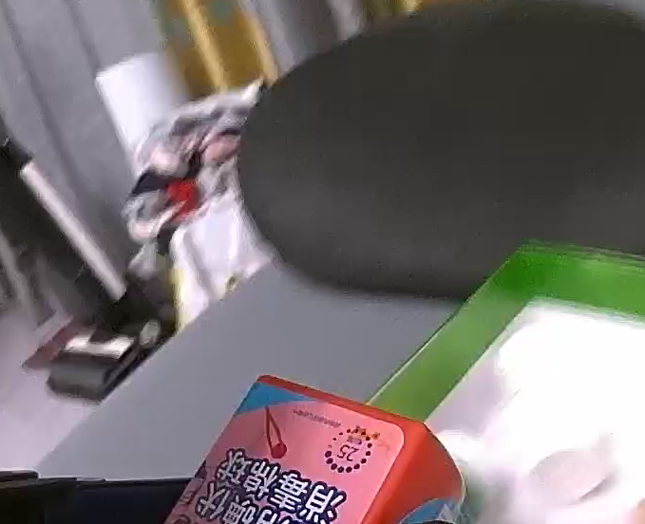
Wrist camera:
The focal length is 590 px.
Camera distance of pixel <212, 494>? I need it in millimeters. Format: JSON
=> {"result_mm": 112}
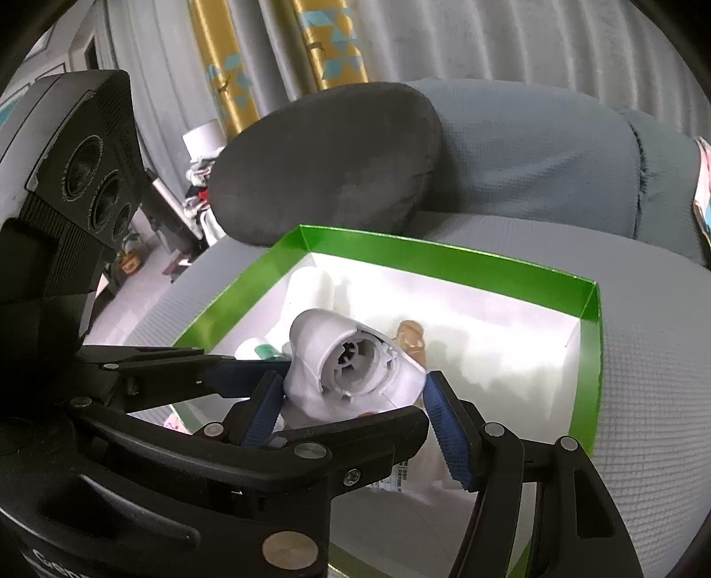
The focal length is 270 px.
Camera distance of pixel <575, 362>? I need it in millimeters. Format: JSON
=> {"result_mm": 136}
